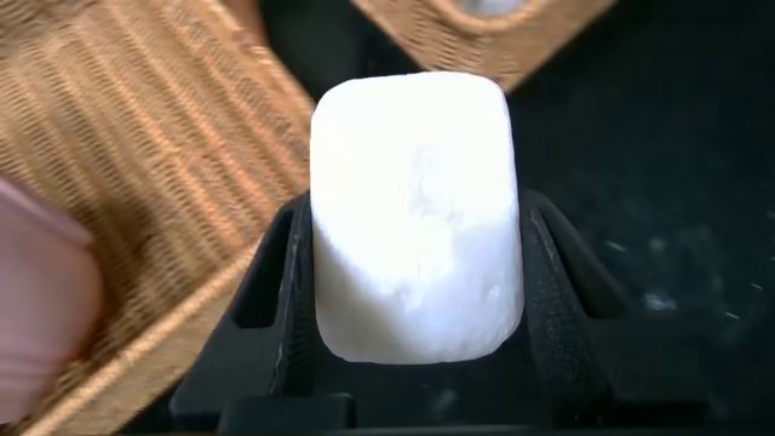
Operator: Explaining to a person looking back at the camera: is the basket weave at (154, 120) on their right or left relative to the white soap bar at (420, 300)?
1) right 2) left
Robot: 1
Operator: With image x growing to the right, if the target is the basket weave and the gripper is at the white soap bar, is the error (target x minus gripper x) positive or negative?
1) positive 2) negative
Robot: 2
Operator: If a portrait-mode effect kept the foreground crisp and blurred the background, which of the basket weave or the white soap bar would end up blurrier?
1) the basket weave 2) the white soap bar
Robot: 1
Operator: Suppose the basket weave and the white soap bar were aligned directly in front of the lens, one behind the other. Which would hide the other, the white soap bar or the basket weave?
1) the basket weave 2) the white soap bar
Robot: 2
